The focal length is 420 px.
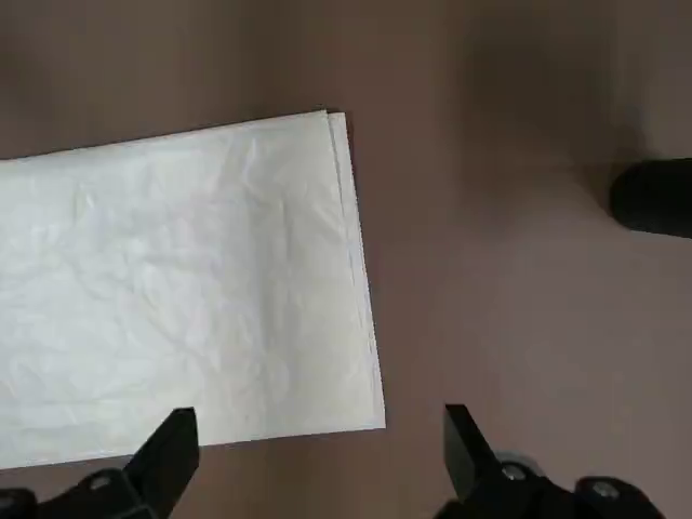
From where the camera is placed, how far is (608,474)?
0.615 meters

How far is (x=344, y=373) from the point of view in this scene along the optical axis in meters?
0.607

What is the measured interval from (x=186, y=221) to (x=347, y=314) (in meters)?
0.260

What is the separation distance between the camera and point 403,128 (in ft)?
1.836

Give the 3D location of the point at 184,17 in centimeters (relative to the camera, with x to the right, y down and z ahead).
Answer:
(-21.7, -32.5, 55.3)

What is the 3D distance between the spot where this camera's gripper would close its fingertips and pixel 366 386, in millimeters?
474

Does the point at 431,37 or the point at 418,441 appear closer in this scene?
the point at 431,37

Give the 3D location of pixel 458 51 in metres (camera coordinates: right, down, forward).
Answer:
(0.145, -0.273, 0.540)

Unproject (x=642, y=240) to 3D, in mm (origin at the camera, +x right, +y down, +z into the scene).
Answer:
(402, -28, 566)

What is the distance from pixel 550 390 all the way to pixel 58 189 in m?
0.753

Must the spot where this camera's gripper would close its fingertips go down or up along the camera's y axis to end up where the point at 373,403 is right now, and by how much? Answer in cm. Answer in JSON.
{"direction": "down", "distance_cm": 15.5}

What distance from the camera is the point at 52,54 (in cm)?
56.5

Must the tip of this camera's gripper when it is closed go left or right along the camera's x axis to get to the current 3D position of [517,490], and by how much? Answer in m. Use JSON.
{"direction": "right", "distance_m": 0.045}

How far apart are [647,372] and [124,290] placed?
757 mm

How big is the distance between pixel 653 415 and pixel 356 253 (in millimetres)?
491

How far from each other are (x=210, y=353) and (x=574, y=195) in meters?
0.556

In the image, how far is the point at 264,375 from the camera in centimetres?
61.0

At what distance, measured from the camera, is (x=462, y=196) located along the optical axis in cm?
57.0

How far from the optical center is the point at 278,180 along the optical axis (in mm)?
564

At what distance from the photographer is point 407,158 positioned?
56.5cm

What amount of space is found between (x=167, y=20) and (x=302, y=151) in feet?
0.828

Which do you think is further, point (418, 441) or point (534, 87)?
point (418, 441)

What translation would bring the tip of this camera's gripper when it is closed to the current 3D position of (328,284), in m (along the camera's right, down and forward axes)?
(-0.018, -0.022, 0.431)

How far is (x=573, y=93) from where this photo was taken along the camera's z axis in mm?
542
